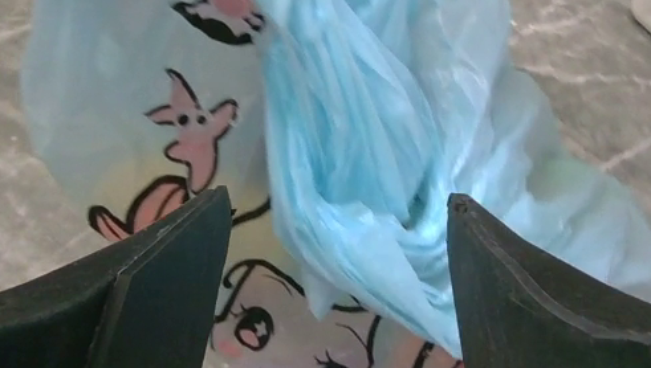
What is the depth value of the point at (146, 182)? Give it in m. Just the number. 0.275
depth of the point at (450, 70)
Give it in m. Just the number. 0.195
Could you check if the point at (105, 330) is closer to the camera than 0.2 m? Yes
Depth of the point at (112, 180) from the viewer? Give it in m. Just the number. 0.277
